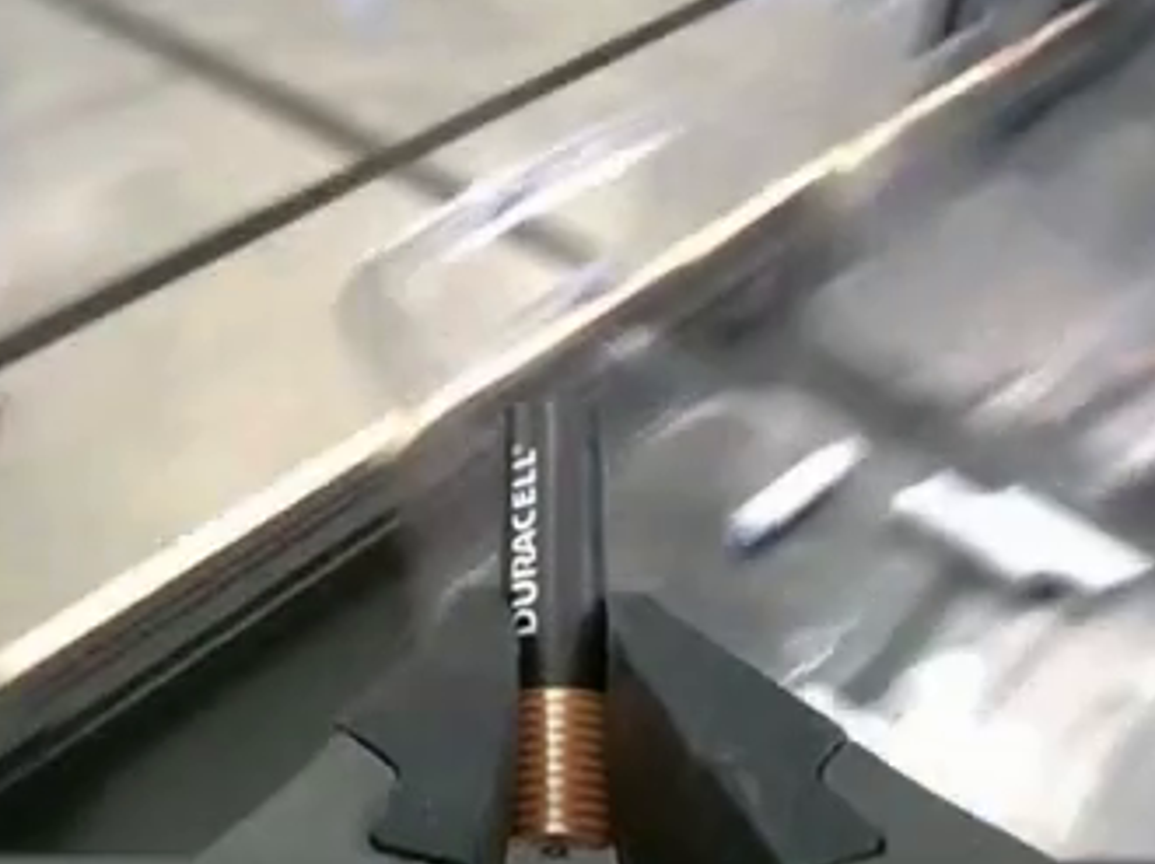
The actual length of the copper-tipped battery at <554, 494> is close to 0.040 m.
